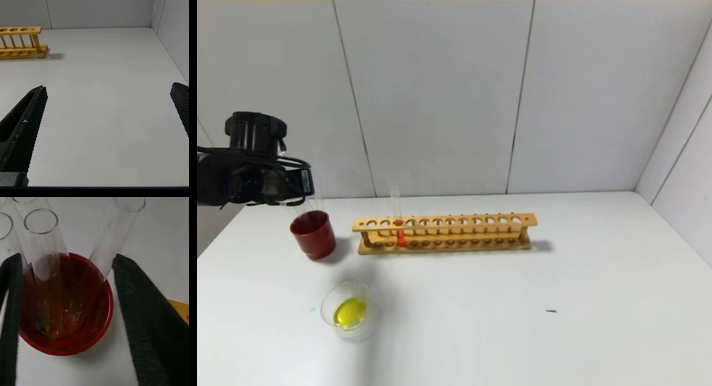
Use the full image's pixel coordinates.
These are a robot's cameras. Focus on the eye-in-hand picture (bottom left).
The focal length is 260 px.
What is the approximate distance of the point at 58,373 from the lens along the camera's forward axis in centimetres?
29.0

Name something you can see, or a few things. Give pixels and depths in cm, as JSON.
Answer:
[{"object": "cup", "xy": [73, 342], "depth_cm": 22.6}]

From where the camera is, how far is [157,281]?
32.8cm

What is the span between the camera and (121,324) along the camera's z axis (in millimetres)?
313

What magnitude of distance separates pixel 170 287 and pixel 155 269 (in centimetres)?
2.6

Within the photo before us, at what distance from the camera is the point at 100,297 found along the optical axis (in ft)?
0.74

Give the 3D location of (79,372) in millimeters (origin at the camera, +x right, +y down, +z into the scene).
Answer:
(-18, 88, 296)

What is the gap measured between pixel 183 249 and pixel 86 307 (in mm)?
166

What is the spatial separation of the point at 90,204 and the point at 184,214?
0.12 metres

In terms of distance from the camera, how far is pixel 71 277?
230 mm

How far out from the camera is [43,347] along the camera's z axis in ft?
0.67

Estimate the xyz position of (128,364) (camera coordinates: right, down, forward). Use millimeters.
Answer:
(35, 79, 307)

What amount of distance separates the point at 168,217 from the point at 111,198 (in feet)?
0.25

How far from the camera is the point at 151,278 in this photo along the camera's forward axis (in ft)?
1.08

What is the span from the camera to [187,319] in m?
0.31
